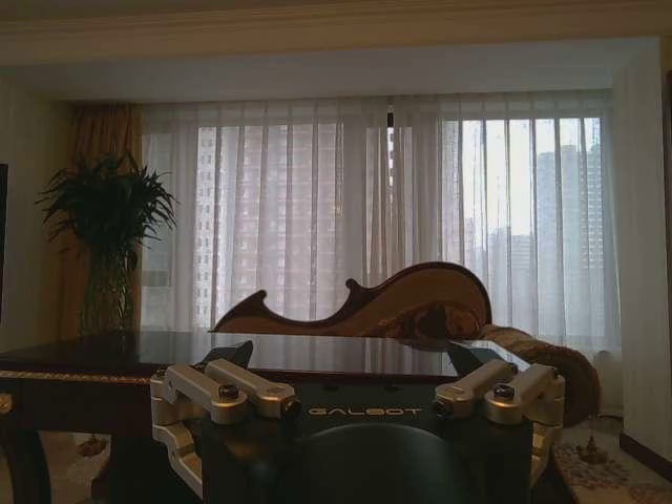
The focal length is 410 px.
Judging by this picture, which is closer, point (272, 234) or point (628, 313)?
point (628, 313)

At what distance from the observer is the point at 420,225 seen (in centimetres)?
307.4

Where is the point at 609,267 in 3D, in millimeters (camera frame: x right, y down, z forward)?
(1975, 94, 2911)

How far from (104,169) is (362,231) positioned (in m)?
1.770

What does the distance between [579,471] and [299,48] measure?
2.665 meters

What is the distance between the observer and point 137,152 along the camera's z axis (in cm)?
314.6

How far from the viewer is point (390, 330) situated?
7.158ft

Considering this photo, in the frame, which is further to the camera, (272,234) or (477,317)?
(272,234)

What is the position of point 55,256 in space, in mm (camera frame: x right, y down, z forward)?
(-2095, 20, 3068)

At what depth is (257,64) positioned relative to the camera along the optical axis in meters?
2.438

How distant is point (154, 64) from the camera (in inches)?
96.21

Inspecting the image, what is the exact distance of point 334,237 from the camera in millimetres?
3106

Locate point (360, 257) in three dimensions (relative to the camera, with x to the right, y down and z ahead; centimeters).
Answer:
(21.0, 2.7, 308.2)

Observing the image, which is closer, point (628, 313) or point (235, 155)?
point (628, 313)

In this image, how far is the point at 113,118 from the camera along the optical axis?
3150mm

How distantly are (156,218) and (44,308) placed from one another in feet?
3.442

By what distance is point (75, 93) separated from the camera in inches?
114.27

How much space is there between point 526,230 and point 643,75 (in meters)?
1.140

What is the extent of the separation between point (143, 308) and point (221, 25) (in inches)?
84.24

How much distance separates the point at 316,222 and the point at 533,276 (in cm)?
162.9

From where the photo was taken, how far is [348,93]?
292.7cm
